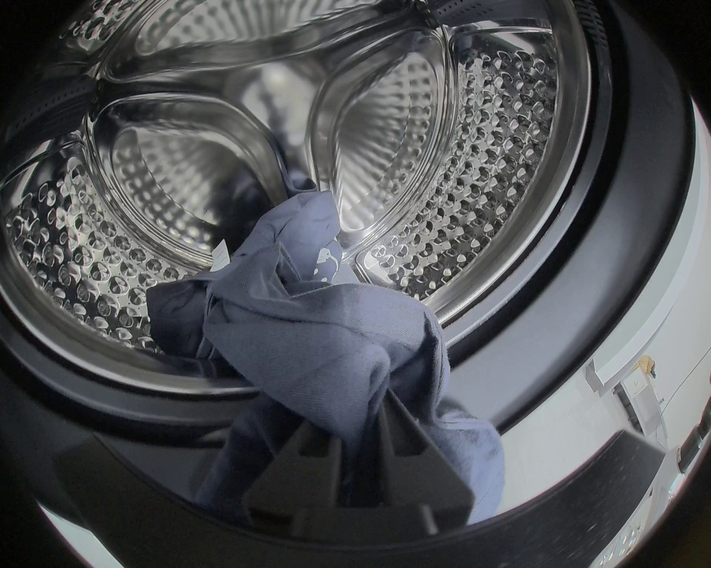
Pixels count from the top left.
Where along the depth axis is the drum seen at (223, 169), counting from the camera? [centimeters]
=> 17.7 cm
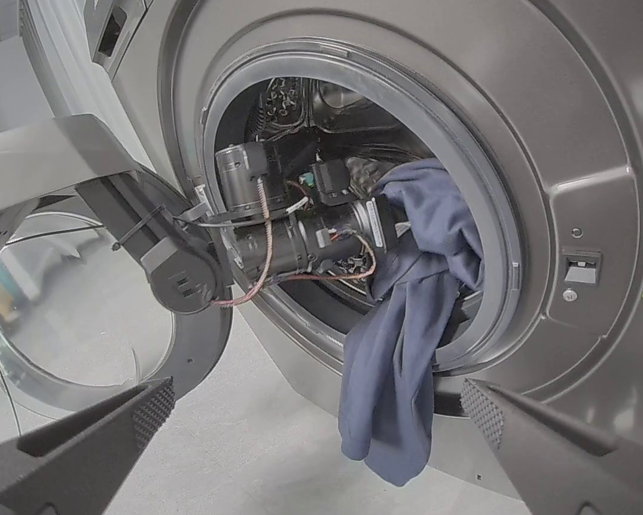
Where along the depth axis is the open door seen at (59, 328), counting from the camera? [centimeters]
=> 37.5 cm
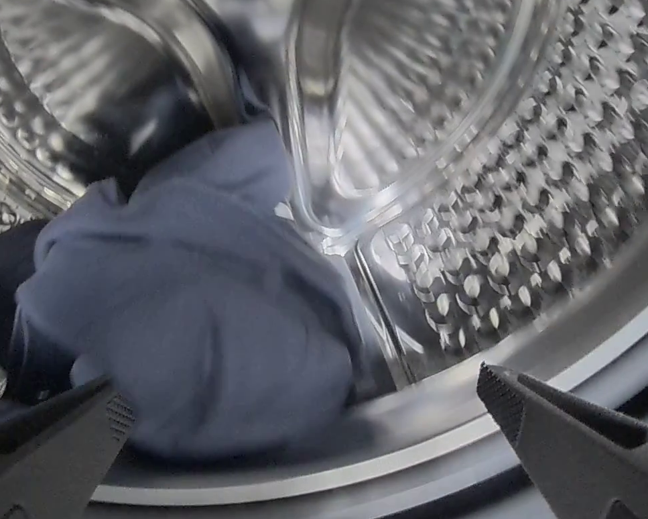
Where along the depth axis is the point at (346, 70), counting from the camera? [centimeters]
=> 20.6 cm
